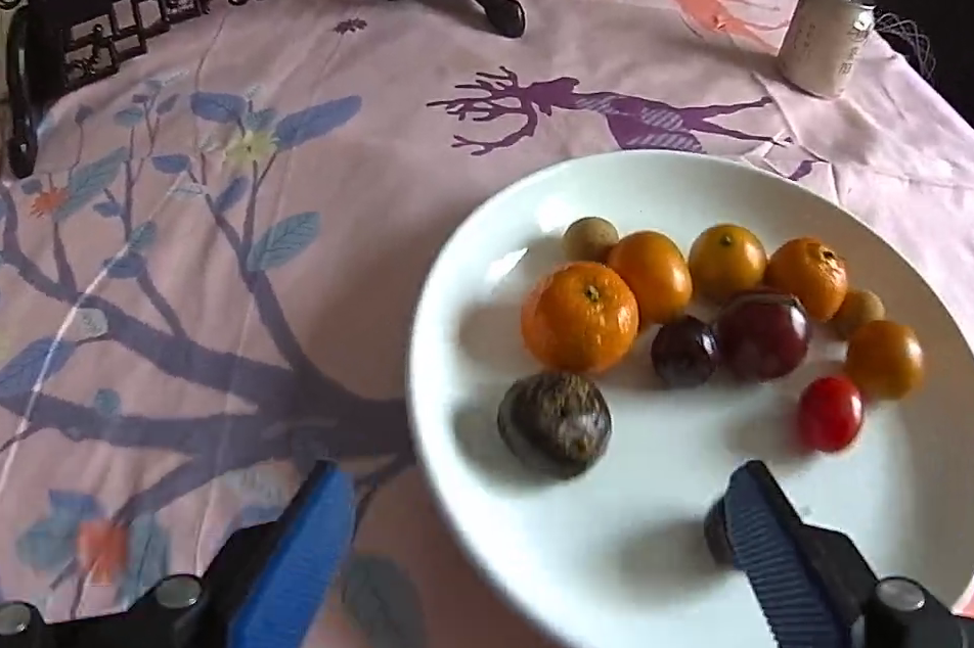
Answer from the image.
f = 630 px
**The drink can vs the pink patterned cloth, which is nearer the lens?**
The pink patterned cloth

**what depth is the white plate at
[metres]**
About 0.203 m

**How much is the width of the wrinkled dark fruit at 550,418 in metres?**
About 0.038 m

**how far is it the pink patterned cloth at 90,367 to the drink can at 830,26
[metres]**
About 0.525 m

**the depth at the wrinkled dark fruit at 550,418 in metres?**
About 0.209 m

